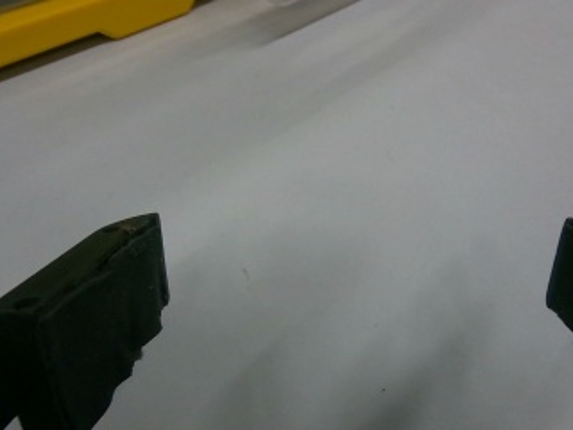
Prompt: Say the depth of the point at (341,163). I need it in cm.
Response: 18.1 cm.

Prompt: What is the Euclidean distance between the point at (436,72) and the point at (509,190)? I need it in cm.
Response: 9.1 cm.

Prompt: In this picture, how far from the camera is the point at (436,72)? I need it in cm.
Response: 22.3 cm.

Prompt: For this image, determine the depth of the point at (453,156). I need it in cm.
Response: 18.4 cm.

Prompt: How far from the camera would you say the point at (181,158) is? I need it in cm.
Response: 18.2 cm.

